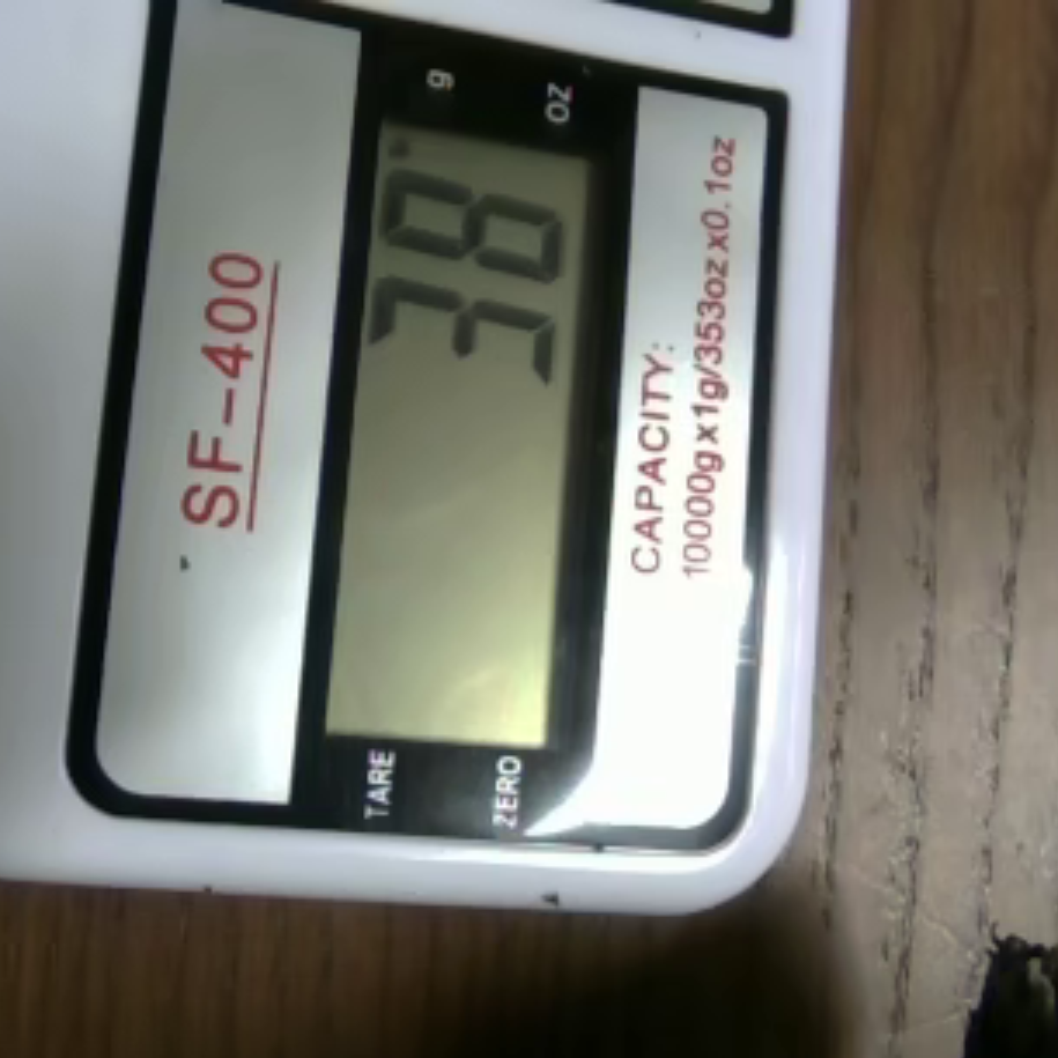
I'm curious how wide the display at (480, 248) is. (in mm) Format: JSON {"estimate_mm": 19}
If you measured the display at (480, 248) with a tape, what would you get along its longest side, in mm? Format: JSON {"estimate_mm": 52}
